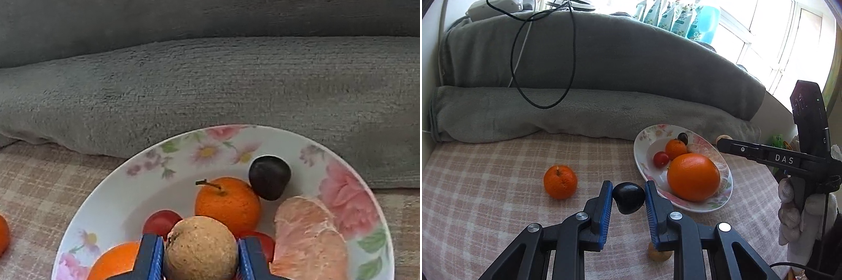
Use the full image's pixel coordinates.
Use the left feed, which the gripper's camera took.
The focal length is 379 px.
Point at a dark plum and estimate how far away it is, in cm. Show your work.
Position in the image: (269, 178)
Opposite edges: (259, 196), (278, 157)
Span in pixels = √((278 - 259)² + (196 - 157)²) = 43 px
True span ≈ 2.3 cm
Distance = focal length × true span / span in pixels = 379 × 2.3 / 43 = 20.3 cm
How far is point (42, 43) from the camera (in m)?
0.295
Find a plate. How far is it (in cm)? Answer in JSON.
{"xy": [368, 221], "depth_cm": 17.2}
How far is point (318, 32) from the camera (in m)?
0.209
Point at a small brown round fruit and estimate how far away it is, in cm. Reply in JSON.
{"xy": [201, 267], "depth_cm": 11.0}
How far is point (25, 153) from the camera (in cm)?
33.6
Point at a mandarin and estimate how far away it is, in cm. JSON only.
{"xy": [227, 202], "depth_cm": 19.7}
